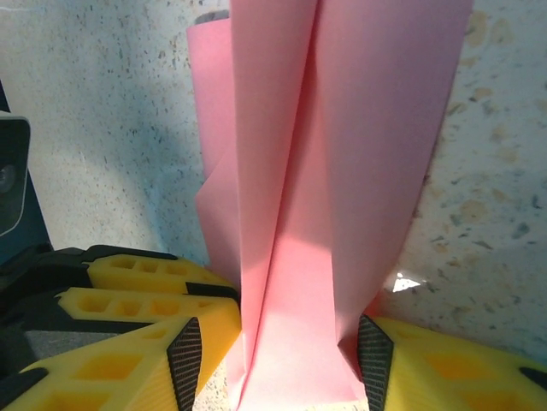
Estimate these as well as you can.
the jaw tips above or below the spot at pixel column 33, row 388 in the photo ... Above.
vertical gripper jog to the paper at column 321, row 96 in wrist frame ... Up 0.060 m.
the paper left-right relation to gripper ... Right.
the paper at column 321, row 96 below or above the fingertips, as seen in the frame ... Above.
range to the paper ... 0.085 m.
